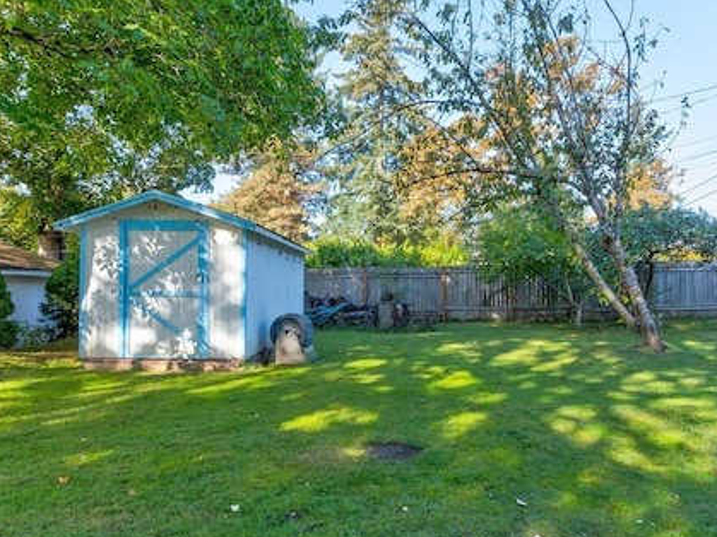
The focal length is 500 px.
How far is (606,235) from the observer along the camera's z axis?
833 cm

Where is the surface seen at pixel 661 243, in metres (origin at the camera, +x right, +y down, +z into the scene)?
(6.97, -0.57, 11.06)

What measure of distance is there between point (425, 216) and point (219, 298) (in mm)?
15539

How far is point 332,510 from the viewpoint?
281 centimetres

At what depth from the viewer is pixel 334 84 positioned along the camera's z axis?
25.3m

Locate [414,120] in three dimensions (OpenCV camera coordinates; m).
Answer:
(0.99, -2.51, 8.56)

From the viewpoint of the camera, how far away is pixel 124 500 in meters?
3.04

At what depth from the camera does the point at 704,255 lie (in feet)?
36.2

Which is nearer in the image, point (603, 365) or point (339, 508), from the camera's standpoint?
point (339, 508)

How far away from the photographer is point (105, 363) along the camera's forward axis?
25.9 feet

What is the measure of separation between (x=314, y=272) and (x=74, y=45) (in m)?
10.3

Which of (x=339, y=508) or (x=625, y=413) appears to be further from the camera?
(x=625, y=413)

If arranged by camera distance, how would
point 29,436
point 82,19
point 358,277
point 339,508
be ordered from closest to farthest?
point 339,508, point 29,436, point 82,19, point 358,277

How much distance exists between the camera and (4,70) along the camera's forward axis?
622 cm

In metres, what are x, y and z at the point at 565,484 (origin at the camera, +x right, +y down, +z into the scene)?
(1.32, 1.37, 3.06)

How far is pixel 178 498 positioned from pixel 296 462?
2.79 ft

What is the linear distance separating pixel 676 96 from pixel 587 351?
4401mm

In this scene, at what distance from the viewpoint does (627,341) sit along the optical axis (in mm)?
9735

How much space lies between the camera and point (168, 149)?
9.42m

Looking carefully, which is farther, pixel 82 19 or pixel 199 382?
pixel 199 382

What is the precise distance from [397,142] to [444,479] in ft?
22.0

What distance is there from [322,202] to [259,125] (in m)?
21.0

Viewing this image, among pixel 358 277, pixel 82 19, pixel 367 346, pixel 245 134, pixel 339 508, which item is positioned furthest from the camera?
pixel 358 277
